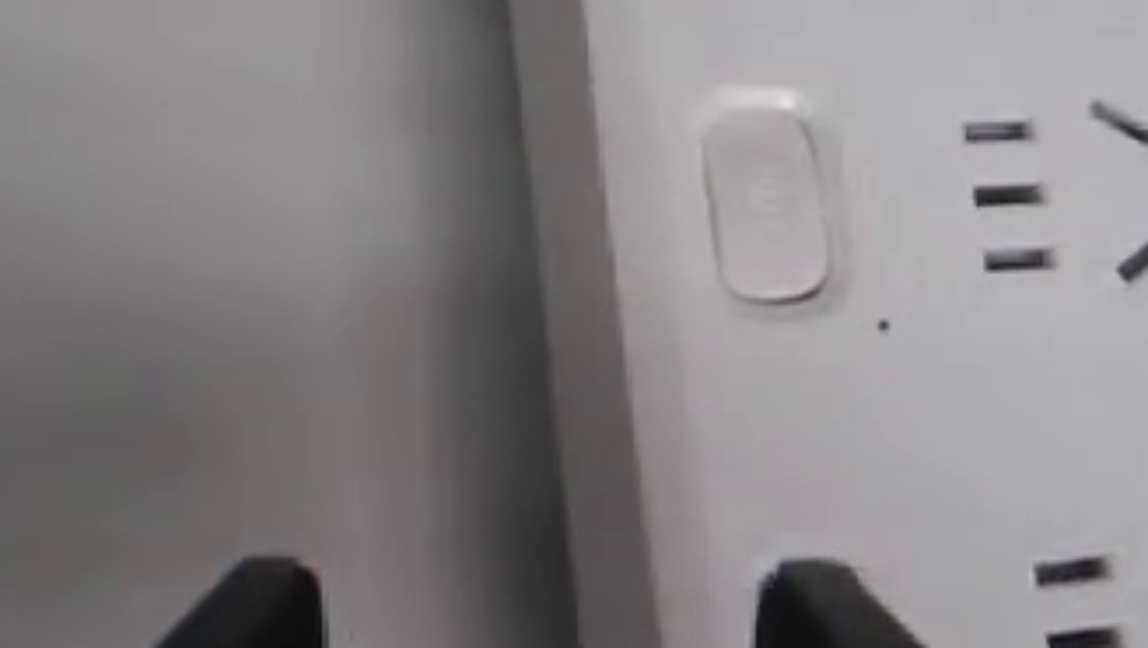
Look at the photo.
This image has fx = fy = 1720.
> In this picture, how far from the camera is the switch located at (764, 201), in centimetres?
16.0 cm.
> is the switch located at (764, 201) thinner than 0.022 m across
Yep.
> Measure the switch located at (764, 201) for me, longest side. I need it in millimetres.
18 mm.
